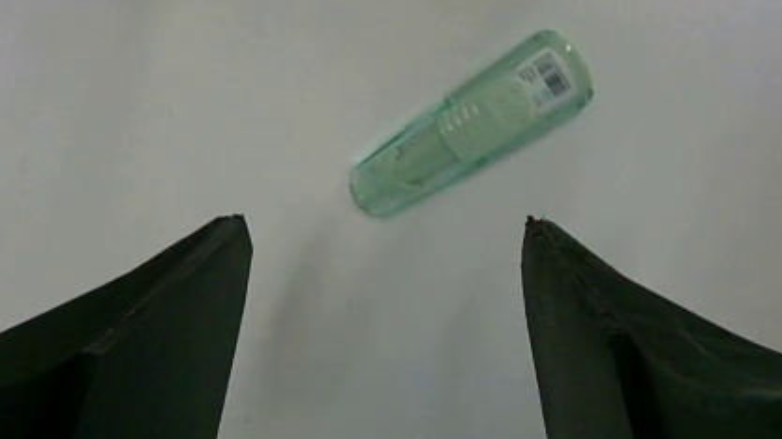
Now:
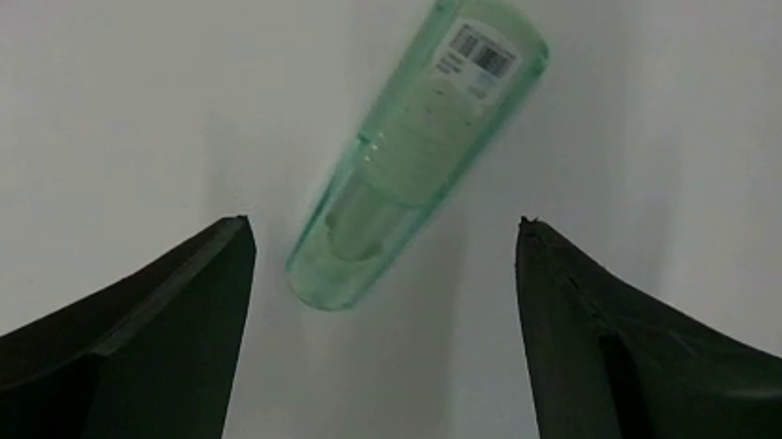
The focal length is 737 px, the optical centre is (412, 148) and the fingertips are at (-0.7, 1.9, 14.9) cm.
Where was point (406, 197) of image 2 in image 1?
[459, 153]
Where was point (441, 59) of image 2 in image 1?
[523, 69]
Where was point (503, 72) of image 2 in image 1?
[559, 94]
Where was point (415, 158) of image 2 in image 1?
[477, 128]
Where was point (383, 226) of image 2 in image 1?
[435, 167]
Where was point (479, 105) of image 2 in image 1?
[534, 110]
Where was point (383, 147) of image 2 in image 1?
[460, 111]
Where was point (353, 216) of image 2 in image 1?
[418, 152]
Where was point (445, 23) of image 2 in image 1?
[535, 48]
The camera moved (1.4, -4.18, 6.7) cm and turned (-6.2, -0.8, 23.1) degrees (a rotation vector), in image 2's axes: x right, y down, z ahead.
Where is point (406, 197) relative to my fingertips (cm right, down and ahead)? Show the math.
Match in image 1: (459, 153)
Lens distortion: small
Corrected for the turn = (459, 153) rotated by (6.2, 0.8, -23.1) degrees = (452, 54)
Disparity in y = 54 − 197 = -143 px
Pixels from centre = 54 − 148 = -94 px
Depth = (focal length × move down − pixels from centre × move ahead) ÷ disparity = (737 × (-4.18) − (-94) × 6.7) ÷ (-143) = (-3080.66 − (-629.8)) ÷ (-143) = -2450.86 ÷ (-143) = 17.1 cm
Right of the camera = (x − centre x) × depth ÷ focal length = (406 − 412) × 17.1 ÷ 737 = -0.1 cm
Down from the camera = (y − centre y) × depth ÷ focal length = (197 − 148) × 17.1 ÷ 737 = 1.1 cm
From the fingertips = (right, down, depth) − fingertips = (-0.1, 1.1, 17.1) − (-0.7, 1.9, 14.9) = (0.6, -0.8, 2.2) cm
If I closed now, would that point be between the fingertips? no
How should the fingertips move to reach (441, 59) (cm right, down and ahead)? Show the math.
Match in image 1: (523, 69)
Lens distortion: small
Corrected for the turn = (523, 69) rotated by (6.2, 0.8, -23.1) degrees = (479, -52)
Disparity in y = -52 − 59 = -111 px
Pixels from centre = -52 − 148 = -200 px
Depth = (focal length × move down − pixels from centre × move ahead) ÷ disparity = (737 × (-4.18) − (-200) × 6.7) ÷ (-111) = (-3080.66 − (-1340)) ÷ (-111) = -1740.66 ÷ (-111) = 15.7 cm
Right of the camera = (x − centre x) × depth ÷ focal length = (441 − 412) × 15.7 ÷ 737 = 0.6 cm
Down from the camera = (y − centre y) × depth ÷ focal length = (59 − 148) × 15.7 ÷ 737 = -1.9 cm
From the fingertips = (right, down, depth) − fingertips = (0.6, -1.9, 15.7) − (-0.7, 1.9, 14.9) = (1.3, -3.8, 0.8) cm
If I closed now, would that point be between the fingertips? no
